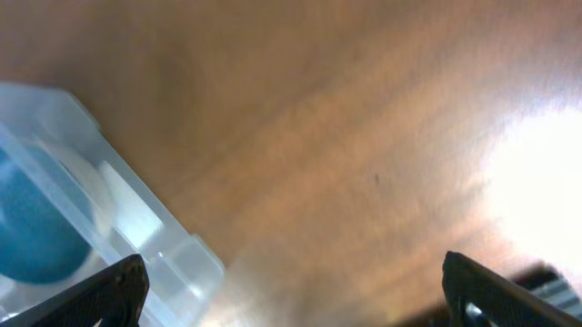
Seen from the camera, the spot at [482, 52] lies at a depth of 298 millimetres.
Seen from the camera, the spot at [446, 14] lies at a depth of 298 millimetres.
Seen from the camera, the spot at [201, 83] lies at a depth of 373 millimetres.
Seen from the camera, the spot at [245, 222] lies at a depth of 401 millimetres.
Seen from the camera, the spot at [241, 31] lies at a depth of 348 millimetres.
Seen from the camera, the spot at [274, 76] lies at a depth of 351 millimetres.
